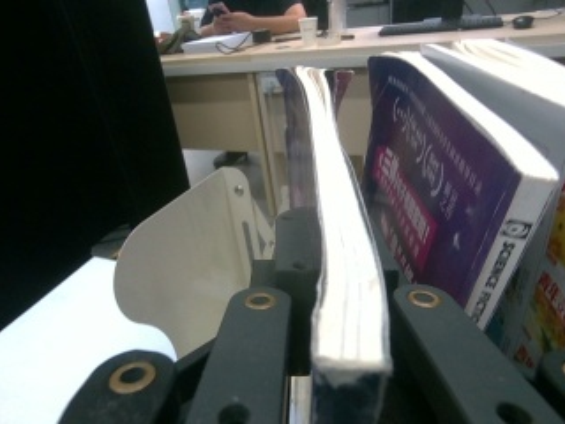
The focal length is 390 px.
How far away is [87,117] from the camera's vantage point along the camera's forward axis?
4.419 feet

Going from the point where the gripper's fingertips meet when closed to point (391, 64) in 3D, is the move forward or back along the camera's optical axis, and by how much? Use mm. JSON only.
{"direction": "forward", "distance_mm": 99}

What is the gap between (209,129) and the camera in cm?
172.1

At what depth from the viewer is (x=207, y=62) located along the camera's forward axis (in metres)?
1.54

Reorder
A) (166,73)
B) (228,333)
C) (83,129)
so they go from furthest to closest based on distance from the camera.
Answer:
(166,73) > (83,129) > (228,333)

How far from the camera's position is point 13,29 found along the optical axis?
1129 mm

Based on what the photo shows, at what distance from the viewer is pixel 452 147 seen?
0.12 m

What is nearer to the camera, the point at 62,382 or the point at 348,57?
the point at 62,382

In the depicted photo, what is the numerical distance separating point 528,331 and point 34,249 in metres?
1.47

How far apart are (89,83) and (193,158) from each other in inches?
50.01

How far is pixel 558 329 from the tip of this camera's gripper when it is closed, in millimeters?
83

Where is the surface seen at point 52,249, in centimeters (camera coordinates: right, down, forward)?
(-80.9, 13.4, 135.0)

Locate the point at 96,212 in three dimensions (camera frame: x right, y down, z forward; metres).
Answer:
(-0.731, 0.003, 1.512)

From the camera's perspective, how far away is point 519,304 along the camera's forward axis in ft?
0.47

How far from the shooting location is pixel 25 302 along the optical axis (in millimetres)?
1279

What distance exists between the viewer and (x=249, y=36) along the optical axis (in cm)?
172.7

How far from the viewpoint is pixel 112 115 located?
4.492ft

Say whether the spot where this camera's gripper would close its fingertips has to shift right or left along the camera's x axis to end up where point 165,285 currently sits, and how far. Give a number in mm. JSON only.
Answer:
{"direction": "left", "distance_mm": 98}

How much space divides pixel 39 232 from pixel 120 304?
4.120 feet

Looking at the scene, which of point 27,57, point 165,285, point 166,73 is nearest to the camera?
point 165,285

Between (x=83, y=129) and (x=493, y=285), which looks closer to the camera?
(x=493, y=285)

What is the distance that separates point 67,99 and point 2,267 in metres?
0.59

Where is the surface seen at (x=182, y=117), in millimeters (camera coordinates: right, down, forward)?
(-447, -425, 1729)

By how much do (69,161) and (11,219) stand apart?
0.28 m

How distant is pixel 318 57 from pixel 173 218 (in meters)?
1.25

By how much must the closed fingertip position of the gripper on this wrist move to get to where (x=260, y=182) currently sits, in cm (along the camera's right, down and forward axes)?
(-13.0, -16.8, 202.2)

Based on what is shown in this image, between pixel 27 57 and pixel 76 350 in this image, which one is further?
pixel 27 57
